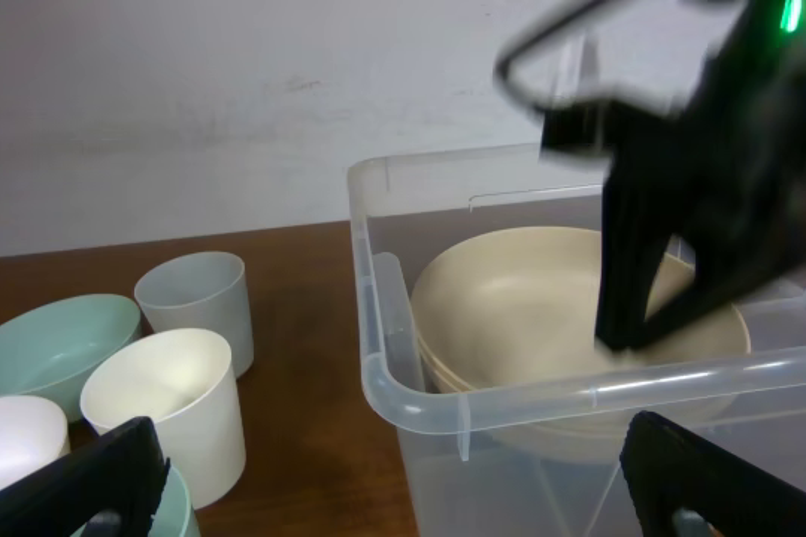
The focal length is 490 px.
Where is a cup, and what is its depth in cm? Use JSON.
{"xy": [182, 290], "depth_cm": 36.8}
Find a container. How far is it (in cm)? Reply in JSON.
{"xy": [494, 490], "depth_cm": 19.5}
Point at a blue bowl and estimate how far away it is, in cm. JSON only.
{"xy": [36, 357], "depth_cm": 39.9}
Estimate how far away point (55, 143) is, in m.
0.541
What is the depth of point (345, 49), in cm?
52.4
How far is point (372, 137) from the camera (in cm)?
57.4
